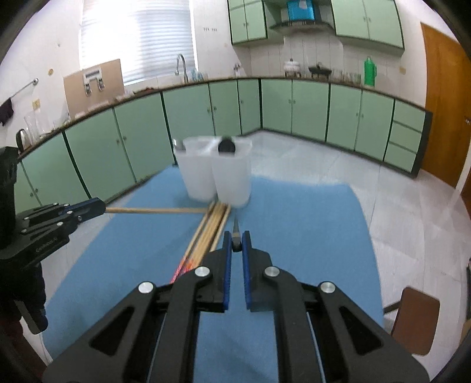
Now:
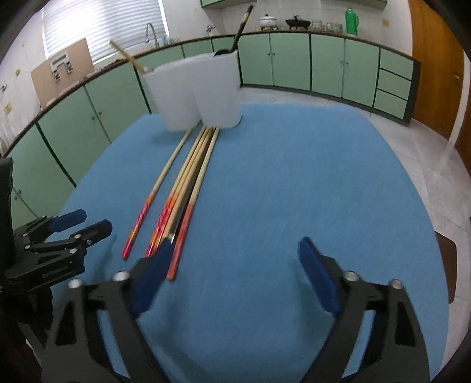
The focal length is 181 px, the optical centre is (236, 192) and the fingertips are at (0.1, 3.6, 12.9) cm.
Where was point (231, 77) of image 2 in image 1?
[243, 172]
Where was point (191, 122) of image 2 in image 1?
[209, 197]
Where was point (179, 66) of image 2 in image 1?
[204, 156]
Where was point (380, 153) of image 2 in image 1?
[355, 240]
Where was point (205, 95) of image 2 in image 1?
[222, 181]
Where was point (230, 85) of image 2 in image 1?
[242, 177]
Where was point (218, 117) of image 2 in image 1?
[231, 199]
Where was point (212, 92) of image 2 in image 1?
[228, 180]
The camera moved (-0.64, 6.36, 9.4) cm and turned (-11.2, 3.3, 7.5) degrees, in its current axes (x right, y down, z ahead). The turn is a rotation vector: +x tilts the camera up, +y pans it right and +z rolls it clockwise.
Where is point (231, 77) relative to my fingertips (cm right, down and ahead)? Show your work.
Match in image 1: (243, 172)
Lens distortion: too large to triangulate
Estimated depth: about 22.2 cm
Right of the camera: about -0.7 cm
Down from the camera: about -16.5 cm
From the fingertips = (right, down, depth) - fingertips = (-0.7, -16.5, 22.2) - (0.1, 3.6, 12.9) = (-0.8, -20.1, 9.3) cm
Between the fingers? no
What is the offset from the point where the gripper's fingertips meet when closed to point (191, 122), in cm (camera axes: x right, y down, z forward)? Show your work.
Match in image 1: (209, 197)
Lens distortion: too large to triangulate
Estimated depth: about 29.5 cm
Right of the camera: about -7.9 cm
Down from the camera: about -12.2 cm
From the fingertips = (right, down, depth) - fingertips = (-7.9, -12.2, 29.5) - (0.1, 3.6, 12.9) = (-8.0, -15.8, 16.6) cm
Between the fingers? no
